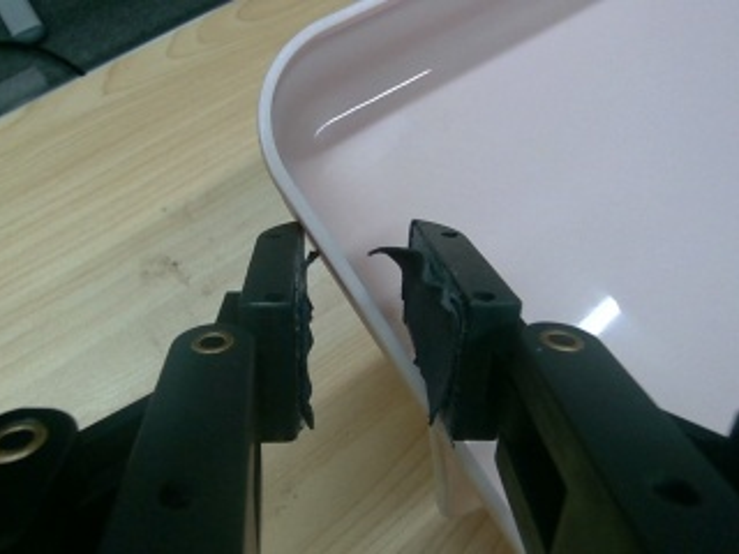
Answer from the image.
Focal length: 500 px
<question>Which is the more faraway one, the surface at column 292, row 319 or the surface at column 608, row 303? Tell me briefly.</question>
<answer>Farther: the surface at column 608, row 303</answer>
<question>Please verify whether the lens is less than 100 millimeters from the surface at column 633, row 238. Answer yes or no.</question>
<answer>no</answer>
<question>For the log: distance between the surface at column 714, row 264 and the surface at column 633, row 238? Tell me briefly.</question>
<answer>30 millimeters</answer>
